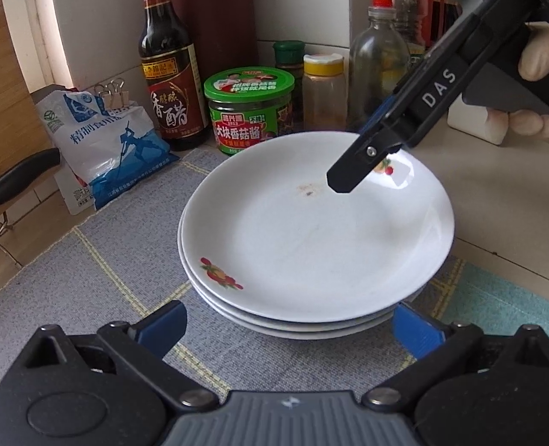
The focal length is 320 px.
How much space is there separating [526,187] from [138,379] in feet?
1.262

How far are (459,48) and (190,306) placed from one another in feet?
0.728

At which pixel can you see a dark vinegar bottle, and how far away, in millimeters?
(170,68), 318 millimeters

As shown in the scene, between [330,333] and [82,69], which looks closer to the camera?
[330,333]

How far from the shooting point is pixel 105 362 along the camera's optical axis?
8.3 cm

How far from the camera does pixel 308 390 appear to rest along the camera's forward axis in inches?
6.40

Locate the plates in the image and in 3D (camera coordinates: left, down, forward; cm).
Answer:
(316,232), at (-3.0, 0.7, 23.5)

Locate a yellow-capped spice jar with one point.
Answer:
(324, 86)

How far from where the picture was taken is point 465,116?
0.360 meters

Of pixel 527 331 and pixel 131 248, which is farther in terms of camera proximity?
pixel 131 248

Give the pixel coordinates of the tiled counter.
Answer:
[521, 205]

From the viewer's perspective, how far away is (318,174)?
0.891 feet

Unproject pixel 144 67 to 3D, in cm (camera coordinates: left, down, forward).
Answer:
(15.4, -18.1, 32.0)

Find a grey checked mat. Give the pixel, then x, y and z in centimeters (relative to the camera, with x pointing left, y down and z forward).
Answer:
(114, 249), at (14.6, 2.4, 26.5)

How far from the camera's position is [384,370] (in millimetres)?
164

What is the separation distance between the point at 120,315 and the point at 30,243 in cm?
18.5

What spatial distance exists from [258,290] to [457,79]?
160 mm

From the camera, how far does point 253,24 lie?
381 mm

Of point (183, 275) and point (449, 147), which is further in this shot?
point (449, 147)

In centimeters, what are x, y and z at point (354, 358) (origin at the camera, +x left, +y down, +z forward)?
(-4.7, 8.0, 17.4)

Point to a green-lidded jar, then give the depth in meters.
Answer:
[248,112], 0.317 meters

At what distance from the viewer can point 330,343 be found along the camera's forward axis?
0.182 m

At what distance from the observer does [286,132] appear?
35.4cm
